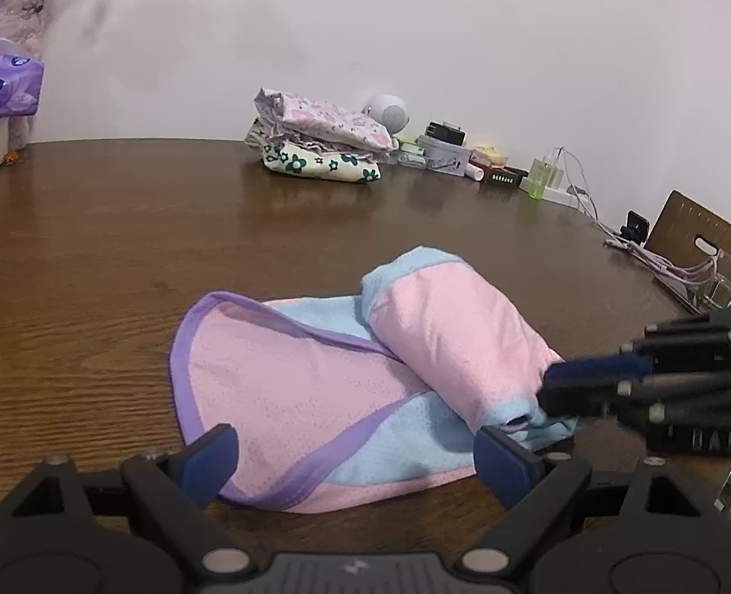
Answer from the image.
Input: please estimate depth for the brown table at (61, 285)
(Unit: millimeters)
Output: 234 mm
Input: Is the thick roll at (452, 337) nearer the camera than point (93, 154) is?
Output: yep
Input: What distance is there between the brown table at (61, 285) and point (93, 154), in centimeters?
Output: 37 cm
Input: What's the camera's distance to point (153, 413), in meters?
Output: 0.17 m
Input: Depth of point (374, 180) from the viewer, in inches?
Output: 25 in
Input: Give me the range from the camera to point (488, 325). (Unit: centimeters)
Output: 23 cm
